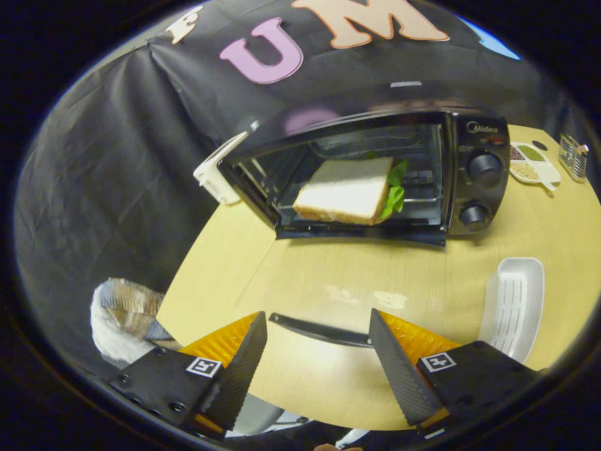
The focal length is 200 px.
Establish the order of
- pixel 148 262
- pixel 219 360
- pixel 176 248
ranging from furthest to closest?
pixel 176 248
pixel 148 262
pixel 219 360

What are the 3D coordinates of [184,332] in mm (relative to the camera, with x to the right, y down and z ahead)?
(-269, 267, 346)

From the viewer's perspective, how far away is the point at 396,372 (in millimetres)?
65

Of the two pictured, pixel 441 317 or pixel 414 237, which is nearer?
pixel 441 317

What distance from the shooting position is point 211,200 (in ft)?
2.713

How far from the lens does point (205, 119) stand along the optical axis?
2.330 ft

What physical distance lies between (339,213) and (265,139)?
0.431ft

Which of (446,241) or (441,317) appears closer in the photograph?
(441,317)

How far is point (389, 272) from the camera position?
0.799 feet

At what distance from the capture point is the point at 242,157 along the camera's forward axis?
24.0cm

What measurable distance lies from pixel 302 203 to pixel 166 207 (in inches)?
26.69

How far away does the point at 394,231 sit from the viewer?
10.08 inches

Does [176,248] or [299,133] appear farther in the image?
[176,248]

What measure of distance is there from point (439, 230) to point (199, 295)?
0.474 m

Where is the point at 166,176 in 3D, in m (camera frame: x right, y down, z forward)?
(-0.529, -0.222, 0.663)

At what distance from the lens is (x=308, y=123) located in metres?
0.193

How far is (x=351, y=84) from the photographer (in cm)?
46.9

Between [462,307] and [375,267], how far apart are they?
134 mm

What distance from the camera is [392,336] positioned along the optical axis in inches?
3.48

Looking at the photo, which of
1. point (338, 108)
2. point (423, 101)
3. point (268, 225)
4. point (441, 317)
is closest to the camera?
point (423, 101)

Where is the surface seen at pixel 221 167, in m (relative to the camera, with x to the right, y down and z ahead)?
(-0.108, -0.091, 0.256)

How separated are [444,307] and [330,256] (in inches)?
7.30

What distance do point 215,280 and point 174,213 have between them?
18.78 inches
